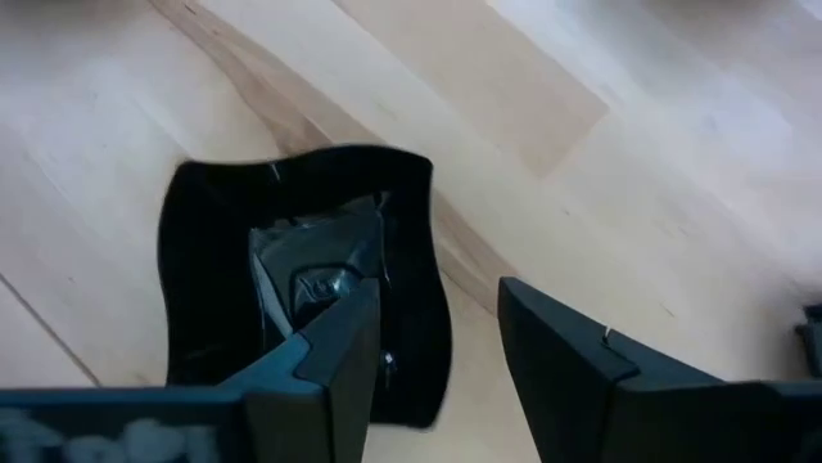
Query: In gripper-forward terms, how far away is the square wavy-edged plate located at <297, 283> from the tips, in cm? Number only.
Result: 3.3
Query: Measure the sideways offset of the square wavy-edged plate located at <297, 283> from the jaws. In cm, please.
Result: 4.9 to the left
